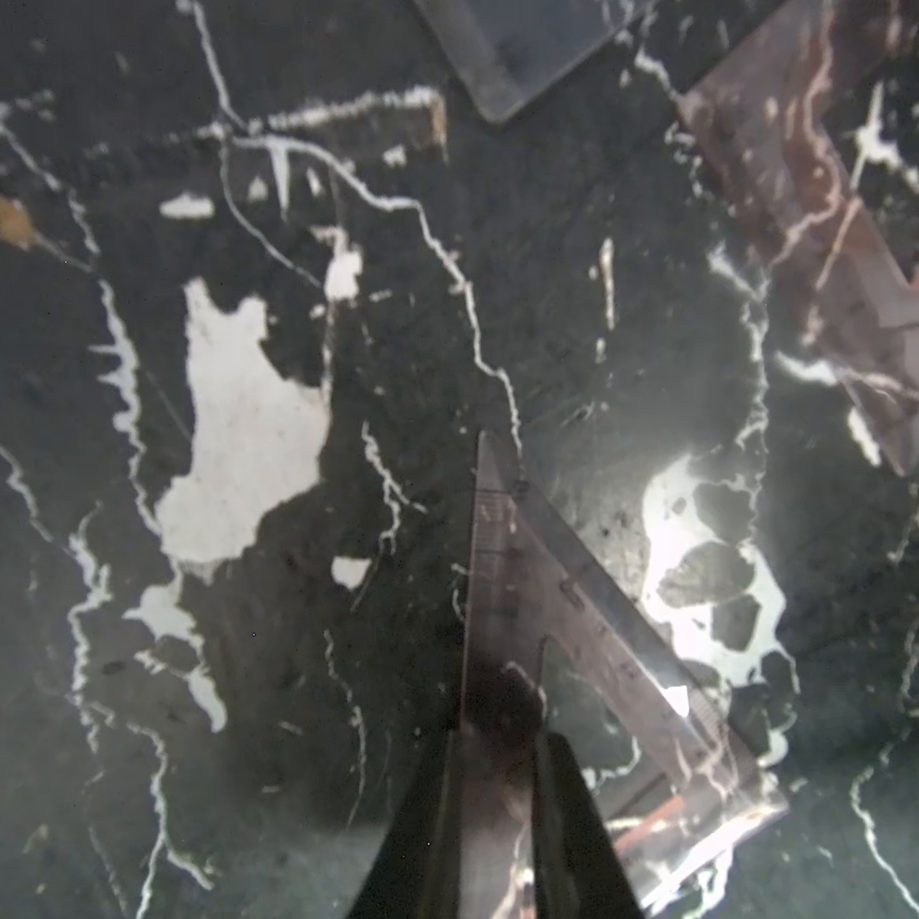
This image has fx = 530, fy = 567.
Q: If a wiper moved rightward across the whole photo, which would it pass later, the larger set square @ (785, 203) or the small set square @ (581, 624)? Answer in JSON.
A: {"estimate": "the larger set square"}
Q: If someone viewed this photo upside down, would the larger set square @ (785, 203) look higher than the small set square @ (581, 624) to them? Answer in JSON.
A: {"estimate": "no"}
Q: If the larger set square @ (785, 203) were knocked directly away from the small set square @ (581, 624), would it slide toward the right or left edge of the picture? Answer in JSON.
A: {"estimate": "right"}
